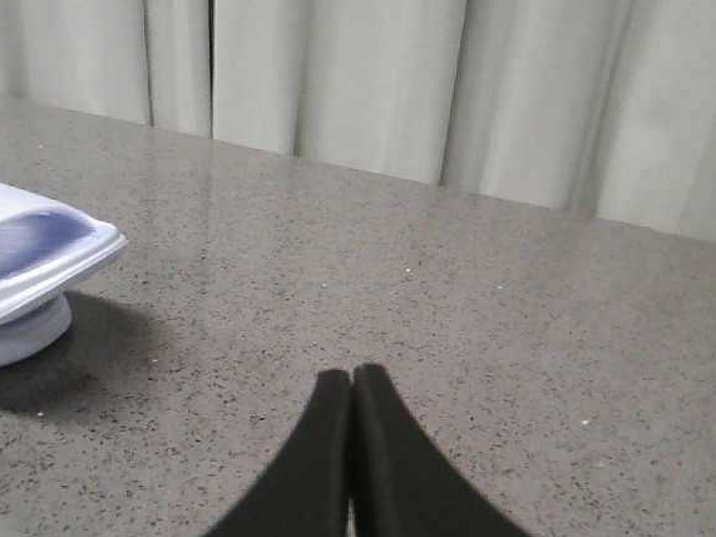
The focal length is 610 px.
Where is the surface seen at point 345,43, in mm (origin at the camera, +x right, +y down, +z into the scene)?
(-13, -240, 647)

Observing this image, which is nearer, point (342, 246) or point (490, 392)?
point (490, 392)

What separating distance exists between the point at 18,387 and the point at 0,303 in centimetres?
7.4

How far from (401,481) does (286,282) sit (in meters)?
0.375

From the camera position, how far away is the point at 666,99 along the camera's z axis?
598 mm

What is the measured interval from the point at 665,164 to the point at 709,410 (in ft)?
1.040

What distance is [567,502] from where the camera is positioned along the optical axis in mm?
305

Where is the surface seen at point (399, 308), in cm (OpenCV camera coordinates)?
(3.0, 2.8, 43.9)

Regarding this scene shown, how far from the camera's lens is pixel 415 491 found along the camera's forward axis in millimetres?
75

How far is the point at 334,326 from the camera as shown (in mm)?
407

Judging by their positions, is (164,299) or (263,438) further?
(164,299)

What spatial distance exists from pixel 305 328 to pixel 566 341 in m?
0.182

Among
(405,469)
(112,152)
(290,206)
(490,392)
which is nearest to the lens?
(405,469)

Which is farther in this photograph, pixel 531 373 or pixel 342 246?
pixel 342 246

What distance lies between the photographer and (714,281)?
550 millimetres

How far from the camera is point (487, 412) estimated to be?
355 mm

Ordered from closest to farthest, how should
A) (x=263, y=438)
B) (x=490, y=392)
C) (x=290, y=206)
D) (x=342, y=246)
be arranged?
1. (x=263, y=438)
2. (x=490, y=392)
3. (x=342, y=246)
4. (x=290, y=206)

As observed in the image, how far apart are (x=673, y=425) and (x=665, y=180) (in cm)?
33.9

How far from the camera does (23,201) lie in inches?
12.19

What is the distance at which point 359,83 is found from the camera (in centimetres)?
65.9

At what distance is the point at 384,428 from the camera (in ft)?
0.294

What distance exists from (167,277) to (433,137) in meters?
0.342

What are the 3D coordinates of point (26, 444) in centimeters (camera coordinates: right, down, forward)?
(-15.4, 8.2, 28.9)
